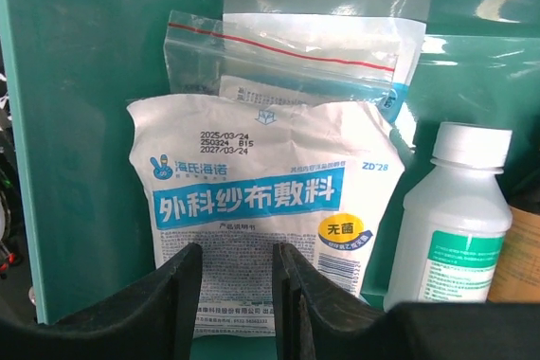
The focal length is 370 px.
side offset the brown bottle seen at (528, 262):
right: 0.128 metres
